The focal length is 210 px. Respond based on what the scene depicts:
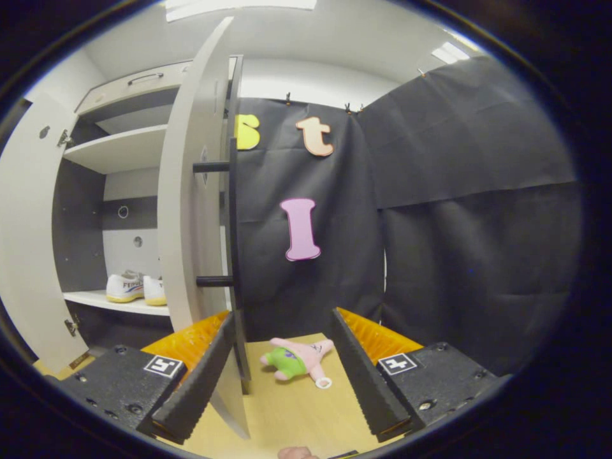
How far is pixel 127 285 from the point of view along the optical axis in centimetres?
33.0

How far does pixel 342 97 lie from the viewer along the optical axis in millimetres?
1156

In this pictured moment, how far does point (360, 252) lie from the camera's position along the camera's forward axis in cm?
102.2

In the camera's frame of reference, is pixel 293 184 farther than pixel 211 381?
Yes

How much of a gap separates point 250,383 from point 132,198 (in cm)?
79.5

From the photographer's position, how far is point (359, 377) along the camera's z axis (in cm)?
7.5

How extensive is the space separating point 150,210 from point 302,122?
3.109ft

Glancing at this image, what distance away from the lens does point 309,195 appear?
0.998 meters

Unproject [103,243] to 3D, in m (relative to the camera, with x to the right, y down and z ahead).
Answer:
(-0.715, 0.051, 0.453)

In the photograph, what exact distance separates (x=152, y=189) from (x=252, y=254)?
541 mm

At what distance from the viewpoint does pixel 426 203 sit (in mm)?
784

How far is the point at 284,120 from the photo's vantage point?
3.351 feet

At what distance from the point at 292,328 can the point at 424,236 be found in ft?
2.645

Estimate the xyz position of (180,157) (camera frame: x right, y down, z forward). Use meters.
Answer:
(-0.074, -0.051, 0.099)

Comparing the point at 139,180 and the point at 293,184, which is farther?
the point at 293,184

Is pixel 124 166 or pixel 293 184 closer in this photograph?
pixel 124 166

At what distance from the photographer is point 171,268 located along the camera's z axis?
0.098 m

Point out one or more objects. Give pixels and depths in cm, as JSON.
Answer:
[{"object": "shoes", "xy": [134, 287], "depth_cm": 35.5}]
